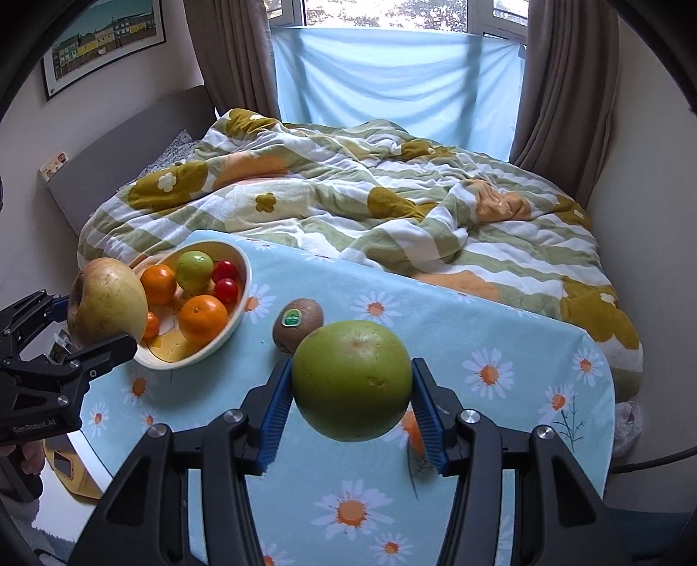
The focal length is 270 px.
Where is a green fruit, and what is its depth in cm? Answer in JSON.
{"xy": [352, 368], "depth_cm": 9.1}
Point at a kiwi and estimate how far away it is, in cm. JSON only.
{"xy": [301, 317], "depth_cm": 26.1}
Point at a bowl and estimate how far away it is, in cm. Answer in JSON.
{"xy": [218, 250], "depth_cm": 34.5}
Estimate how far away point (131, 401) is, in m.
0.23
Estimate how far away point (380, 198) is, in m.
0.67
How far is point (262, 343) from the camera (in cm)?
28.4
